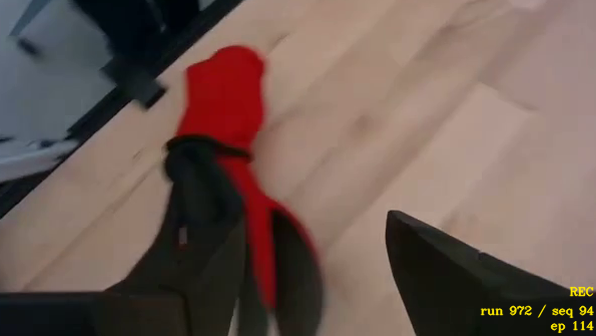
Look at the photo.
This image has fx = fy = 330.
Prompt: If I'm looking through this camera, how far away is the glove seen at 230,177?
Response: roughly 17.7 cm

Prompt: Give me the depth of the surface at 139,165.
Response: roughly 24.4 cm

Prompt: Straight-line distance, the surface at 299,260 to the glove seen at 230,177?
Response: roughly 6.3 cm

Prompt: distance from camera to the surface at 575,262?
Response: roughly 21.1 cm

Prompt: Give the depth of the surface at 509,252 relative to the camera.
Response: roughly 21.4 cm

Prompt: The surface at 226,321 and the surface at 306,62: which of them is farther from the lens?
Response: the surface at 306,62

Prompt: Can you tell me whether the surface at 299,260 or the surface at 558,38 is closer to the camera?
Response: the surface at 299,260

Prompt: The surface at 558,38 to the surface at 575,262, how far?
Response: roughly 17.2 cm

